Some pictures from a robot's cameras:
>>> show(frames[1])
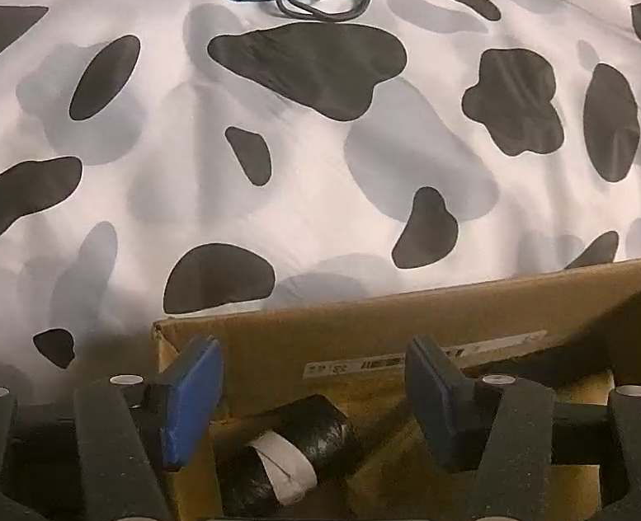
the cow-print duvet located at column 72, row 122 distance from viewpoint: 27.0cm.
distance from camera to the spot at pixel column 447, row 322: 26.9cm.
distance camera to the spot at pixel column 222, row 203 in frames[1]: 27.5cm.
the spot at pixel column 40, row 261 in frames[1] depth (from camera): 25.6cm.
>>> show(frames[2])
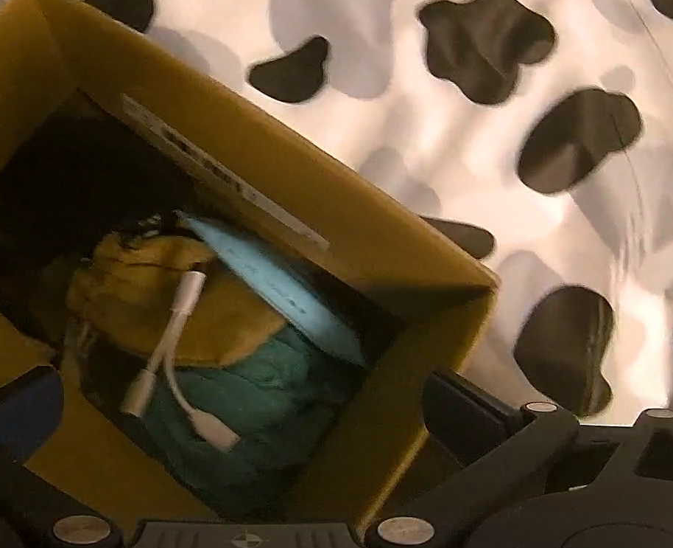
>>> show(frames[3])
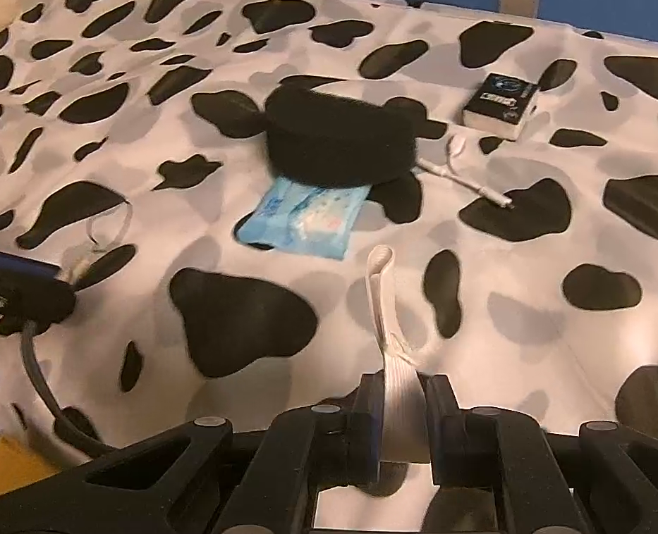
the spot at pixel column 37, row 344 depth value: 32.9cm.
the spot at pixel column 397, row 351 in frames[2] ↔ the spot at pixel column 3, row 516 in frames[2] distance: 20.8cm.
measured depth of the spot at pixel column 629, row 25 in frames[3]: 44.8cm.
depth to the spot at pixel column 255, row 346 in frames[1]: 25.5cm.
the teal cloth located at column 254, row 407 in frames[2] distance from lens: 24.2cm.
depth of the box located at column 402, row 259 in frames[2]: 22.5cm.
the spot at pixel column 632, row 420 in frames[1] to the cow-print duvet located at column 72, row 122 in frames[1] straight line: 26.4cm.
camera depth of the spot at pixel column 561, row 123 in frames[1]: 32.3cm.
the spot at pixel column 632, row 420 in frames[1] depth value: 8.7cm.
